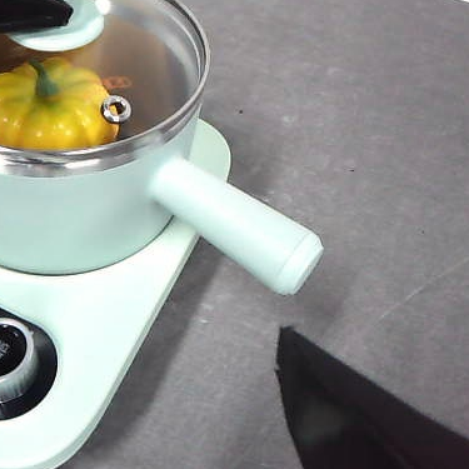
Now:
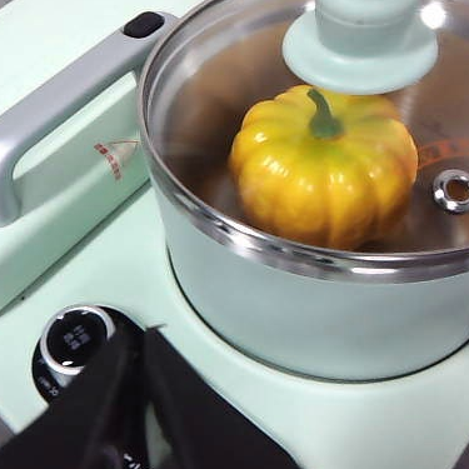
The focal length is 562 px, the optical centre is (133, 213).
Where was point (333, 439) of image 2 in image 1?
[71, 312]
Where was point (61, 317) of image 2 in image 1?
out of view
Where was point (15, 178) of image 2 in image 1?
out of view
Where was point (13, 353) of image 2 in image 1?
out of view
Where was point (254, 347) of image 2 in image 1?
[8, 258]
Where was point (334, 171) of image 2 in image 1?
[54, 120]
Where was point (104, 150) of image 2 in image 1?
out of view
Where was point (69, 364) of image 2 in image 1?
out of view
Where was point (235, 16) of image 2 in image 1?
out of view
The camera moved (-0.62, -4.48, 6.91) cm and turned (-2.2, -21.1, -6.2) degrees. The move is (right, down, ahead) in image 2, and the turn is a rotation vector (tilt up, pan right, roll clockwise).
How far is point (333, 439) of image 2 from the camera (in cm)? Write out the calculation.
Match in image 1: (71, 312)
Lens distortion: small
Without the rotation = (71, 312) rotated by (2.2, 21.1, 6.2) degrees = (271, 296)
Parallax in y = 296 - 439 = -143 px
Pixels from centre = 296 - 213 = 83 px
Depth = (focal length · move down - pixels from centre · move ahead) / parallax = (562 · (-4.48) - 83 · 6.91) / (-143) = (-2517.76 - 573.53) / (-143) = -3091.29 / (-143) = 21.6 cm
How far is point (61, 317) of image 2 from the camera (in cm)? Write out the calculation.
Match in image 1: out of view, so can't triangulate
Estimated depth ≈ 24.6 cm
